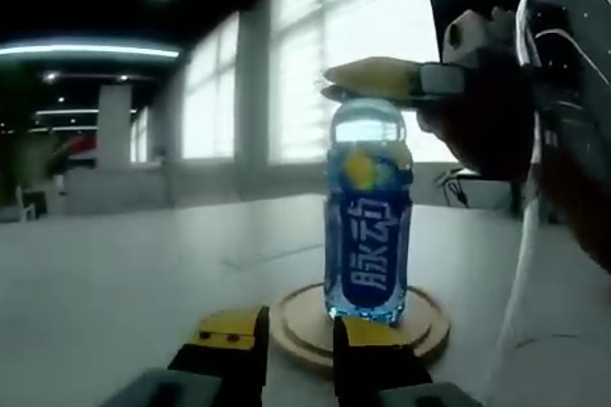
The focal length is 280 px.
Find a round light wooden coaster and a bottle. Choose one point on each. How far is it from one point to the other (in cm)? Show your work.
Round light wooden coaster: pixel (299, 320), depth ≈ 22.8 cm
Bottle: pixel (370, 158), depth ≈ 18.8 cm
Offset across the image ≈ 14.6 cm
Depth offset = 22.8 - 18.8 = 4.0 cm
Distance = √(offset across the image² + depth offset²) = √(14.6² + 4.0²) = 15.1 cm
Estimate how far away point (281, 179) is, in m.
2.285
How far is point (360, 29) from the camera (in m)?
1.652
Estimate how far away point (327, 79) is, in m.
0.189
